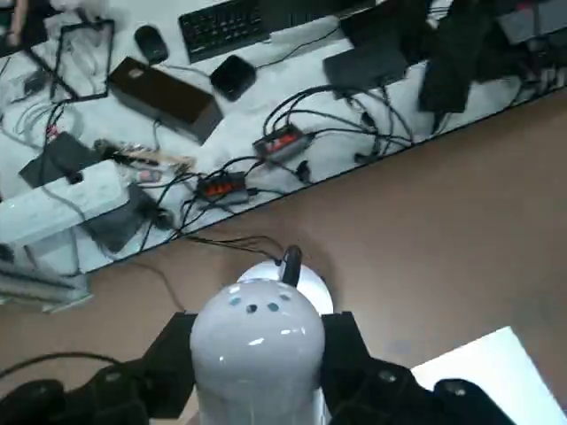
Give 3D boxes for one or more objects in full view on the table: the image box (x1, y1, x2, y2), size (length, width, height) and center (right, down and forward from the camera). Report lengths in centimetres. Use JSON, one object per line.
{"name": "brown rectangular box", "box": [110, 57, 223, 144], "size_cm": [22.3, 8.4, 6.8], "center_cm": [-23.1, -21.3, 67.6]}

